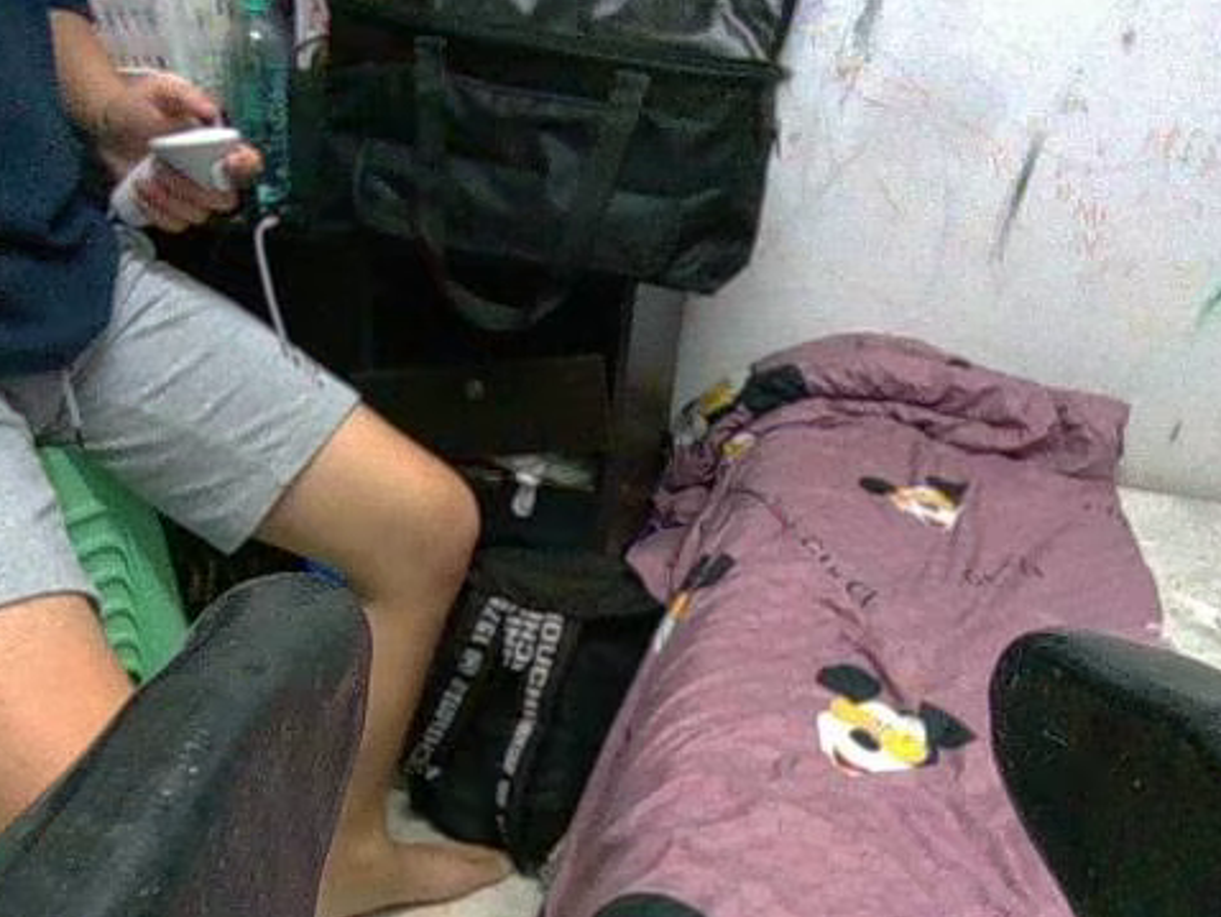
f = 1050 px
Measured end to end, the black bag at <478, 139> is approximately 49.9 cm.
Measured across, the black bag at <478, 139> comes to 27.8 cm.
